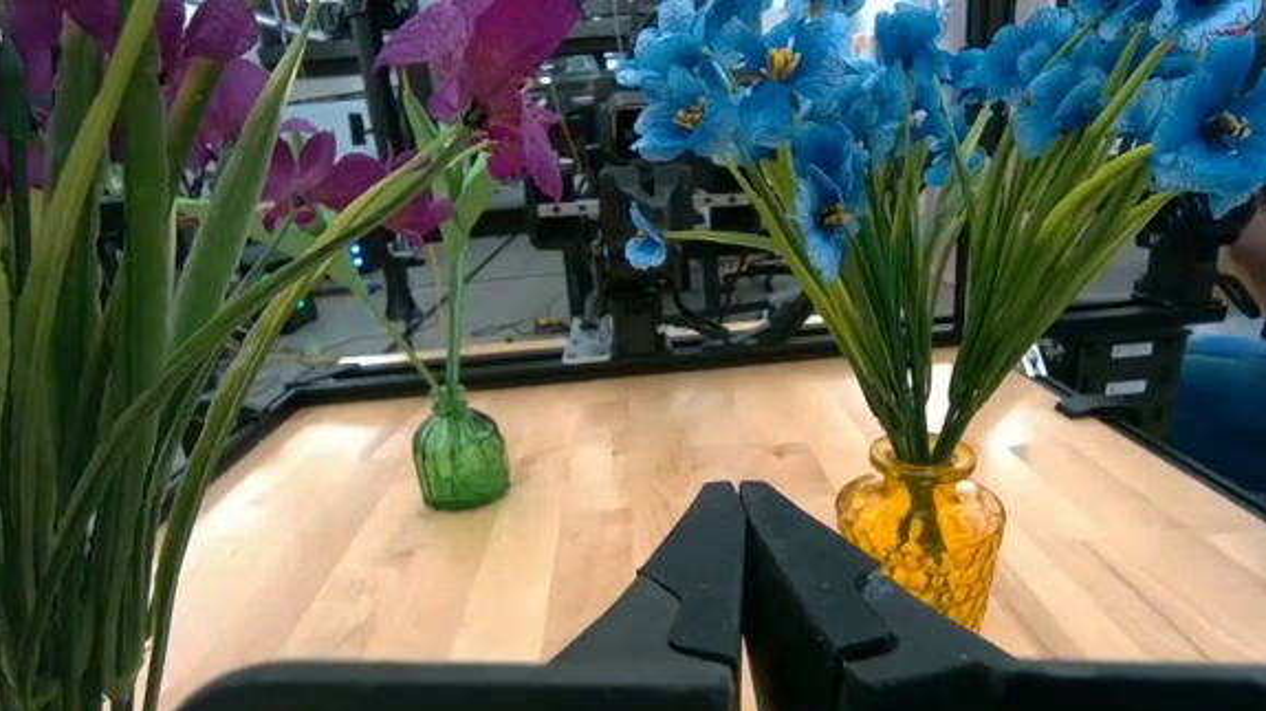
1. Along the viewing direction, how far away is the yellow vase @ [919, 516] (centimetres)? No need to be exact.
Depth: 30 centimetres.
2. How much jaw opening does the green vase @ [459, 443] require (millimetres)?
About 63 millimetres, judging by the image.
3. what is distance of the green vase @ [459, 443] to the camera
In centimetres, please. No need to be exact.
Close to 51 centimetres.
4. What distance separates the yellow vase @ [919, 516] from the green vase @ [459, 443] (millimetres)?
Around 326 millimetres, point to point.
